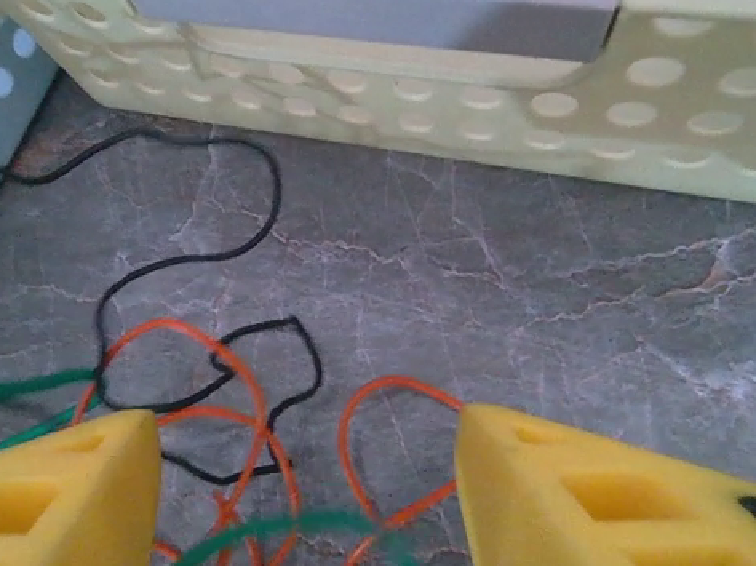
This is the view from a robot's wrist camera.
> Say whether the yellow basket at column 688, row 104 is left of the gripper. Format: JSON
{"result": false}
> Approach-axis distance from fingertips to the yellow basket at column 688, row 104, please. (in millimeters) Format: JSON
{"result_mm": 40}
